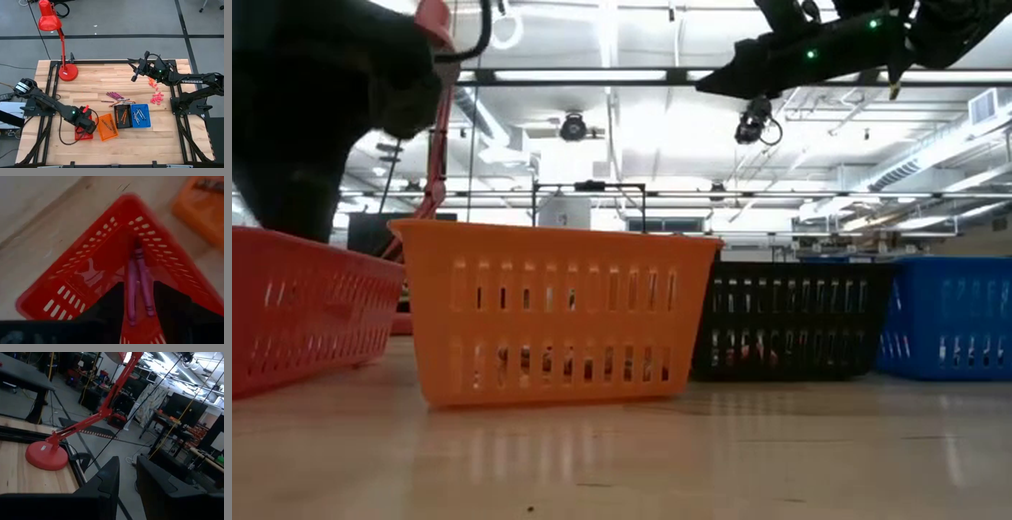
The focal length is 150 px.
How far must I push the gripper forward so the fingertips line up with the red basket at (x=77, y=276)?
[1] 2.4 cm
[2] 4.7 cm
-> 2
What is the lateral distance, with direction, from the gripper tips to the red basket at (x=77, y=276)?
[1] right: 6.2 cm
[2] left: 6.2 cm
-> 2
